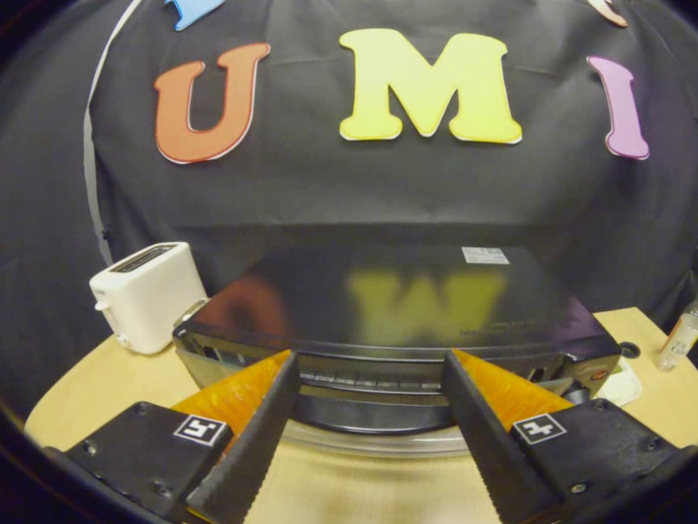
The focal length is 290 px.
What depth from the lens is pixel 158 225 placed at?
1.942ft

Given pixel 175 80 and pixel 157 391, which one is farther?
pixel 175 80

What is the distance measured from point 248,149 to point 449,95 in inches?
16.00

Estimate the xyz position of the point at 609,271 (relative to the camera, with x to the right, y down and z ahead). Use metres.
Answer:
(0.629, 0.040, 0.477)

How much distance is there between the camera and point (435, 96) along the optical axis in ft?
1.394

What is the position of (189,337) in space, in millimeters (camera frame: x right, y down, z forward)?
(-122, 67, 186)

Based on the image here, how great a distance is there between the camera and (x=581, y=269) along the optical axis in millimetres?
491

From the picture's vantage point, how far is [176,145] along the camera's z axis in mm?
511

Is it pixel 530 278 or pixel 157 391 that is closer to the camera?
pixel 530 278

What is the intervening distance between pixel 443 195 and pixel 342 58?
0.373 metres

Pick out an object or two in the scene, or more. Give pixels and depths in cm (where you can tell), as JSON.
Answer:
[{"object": "white pop-up toaster", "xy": [147, 294], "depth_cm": 38.4}, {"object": "small clear bottle", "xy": [689, 322]}, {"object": "round wooden table", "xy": [365, 500]}, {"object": "black toaster oven", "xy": [383, 296], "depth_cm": 23.3}, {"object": "rack", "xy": [370, 382]}]

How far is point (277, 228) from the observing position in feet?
1.814

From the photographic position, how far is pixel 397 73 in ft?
1.369

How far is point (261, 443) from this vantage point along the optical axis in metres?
0.081

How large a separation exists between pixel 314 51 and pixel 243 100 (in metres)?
0.186

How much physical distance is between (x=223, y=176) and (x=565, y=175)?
2.300ft

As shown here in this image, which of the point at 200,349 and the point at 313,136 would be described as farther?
the point at 313,136

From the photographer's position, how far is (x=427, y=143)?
460 mm
